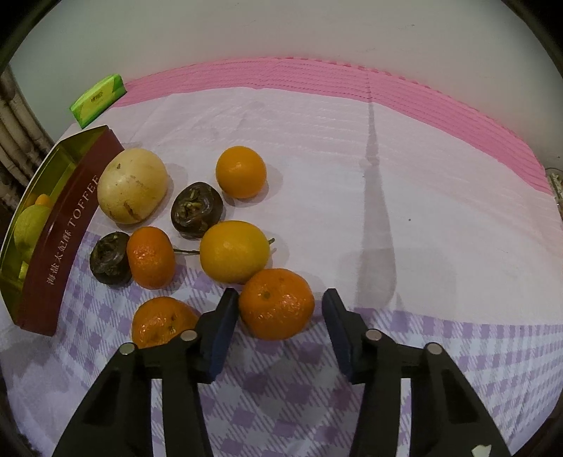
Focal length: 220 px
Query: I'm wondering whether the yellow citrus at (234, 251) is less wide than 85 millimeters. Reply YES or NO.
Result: YES.
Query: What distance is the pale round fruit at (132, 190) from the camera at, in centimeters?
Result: 12.8 centimeters.
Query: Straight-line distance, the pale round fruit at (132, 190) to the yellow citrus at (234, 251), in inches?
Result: 3.7 inches.
